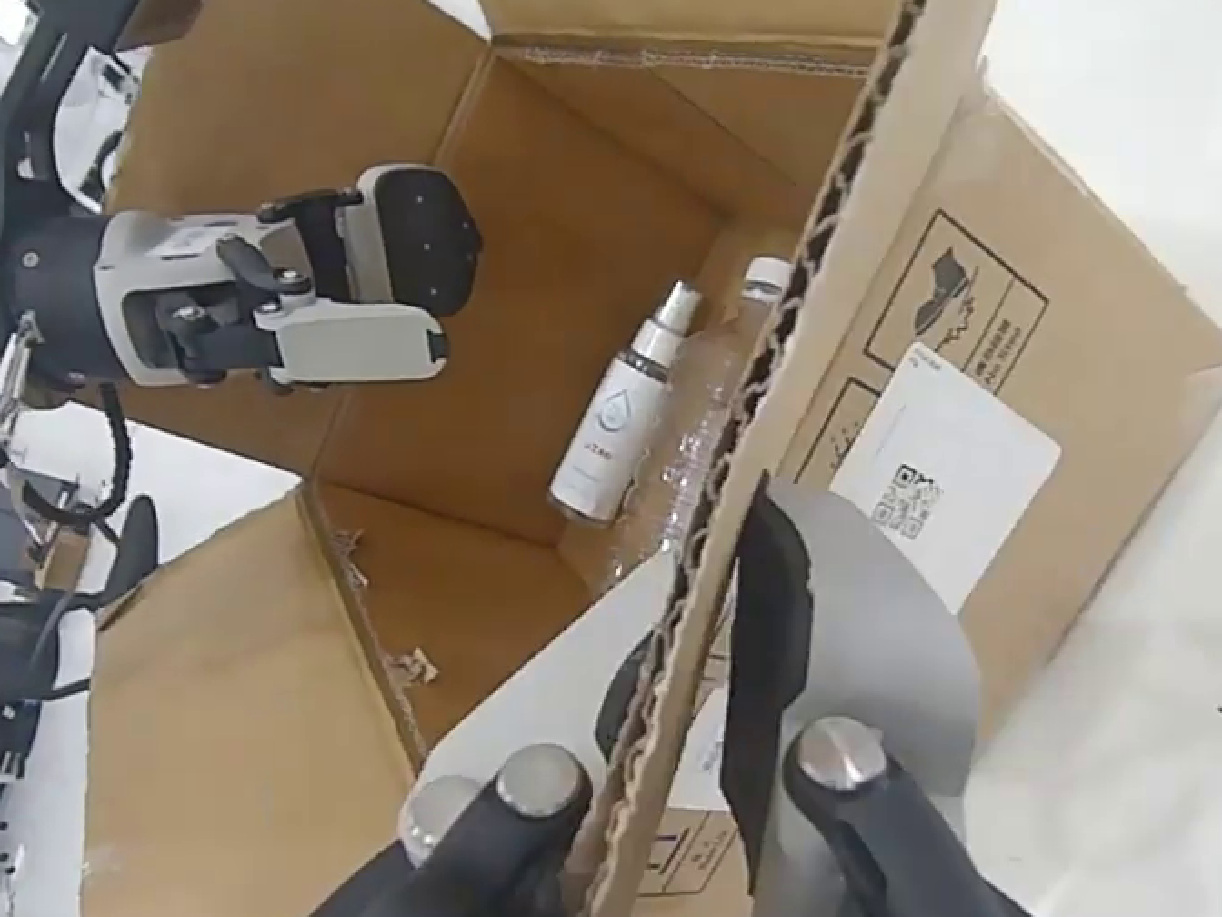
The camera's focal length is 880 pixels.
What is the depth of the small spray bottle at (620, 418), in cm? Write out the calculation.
Actual size ≈ 13.2 cm
Edge pixels: (575, 517), (684, 283)
Size in pixels = √((684 - 575)² + (517 - 283)²) = 258 px
Depth = focal length × actual size / size in pixels = 880 × 13.2 / 258 = 45.0 cm
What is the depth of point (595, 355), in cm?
46.8
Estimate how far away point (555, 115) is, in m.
0.399
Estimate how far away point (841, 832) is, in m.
0.079
